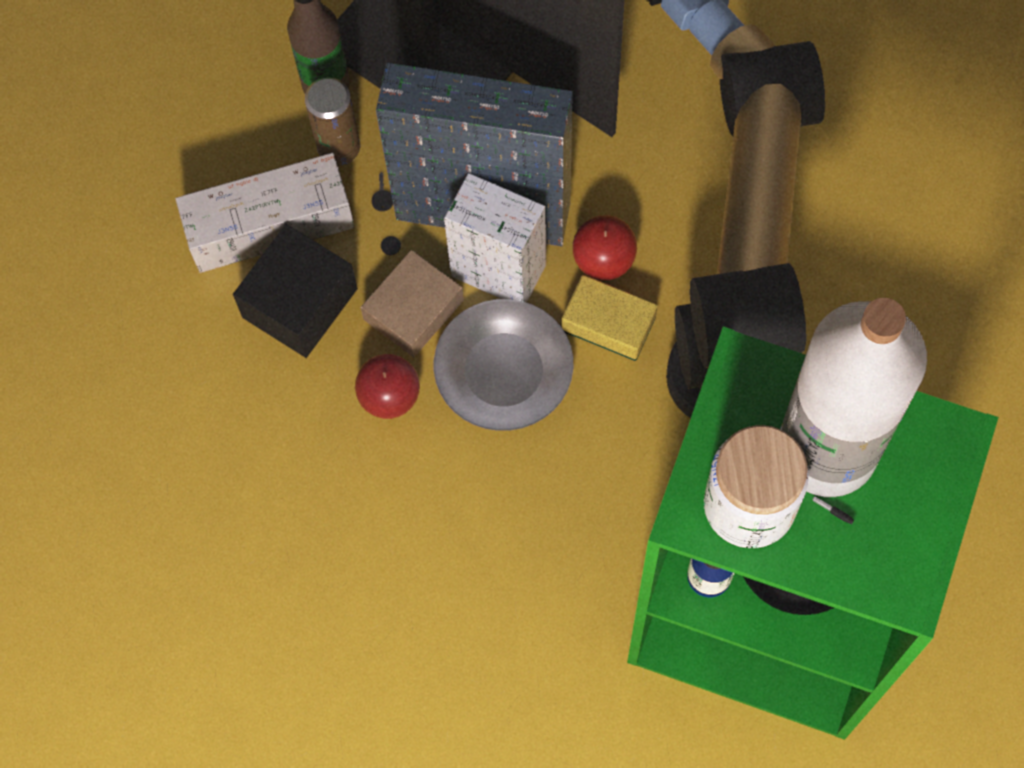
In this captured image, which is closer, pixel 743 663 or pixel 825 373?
pixel 825 373

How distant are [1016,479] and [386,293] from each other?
75.7cm

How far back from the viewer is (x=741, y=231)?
2.026 metres

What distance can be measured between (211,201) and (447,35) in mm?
376

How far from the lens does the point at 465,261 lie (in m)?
2.260

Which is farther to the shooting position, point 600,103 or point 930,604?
point 600,103

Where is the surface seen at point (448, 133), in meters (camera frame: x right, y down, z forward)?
(-0.069, -0.271, 2.106)

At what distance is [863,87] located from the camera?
7.877ft

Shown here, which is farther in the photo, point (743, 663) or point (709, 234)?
point (709, 234)

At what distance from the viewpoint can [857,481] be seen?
5.415 ft

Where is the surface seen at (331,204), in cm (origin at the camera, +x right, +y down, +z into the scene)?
(-21.2, -21.0, 228.5)

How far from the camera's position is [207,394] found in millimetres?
2285

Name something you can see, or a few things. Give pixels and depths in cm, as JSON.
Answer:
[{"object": "key", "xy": [382, 197], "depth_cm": 236.2}, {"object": "box", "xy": [412, 303], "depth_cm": 227.3}]

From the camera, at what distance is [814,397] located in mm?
1498

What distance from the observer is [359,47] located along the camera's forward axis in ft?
7.949

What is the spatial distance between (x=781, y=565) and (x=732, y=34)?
772mm

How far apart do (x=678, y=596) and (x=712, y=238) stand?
0.575 m

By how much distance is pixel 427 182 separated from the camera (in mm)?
2235
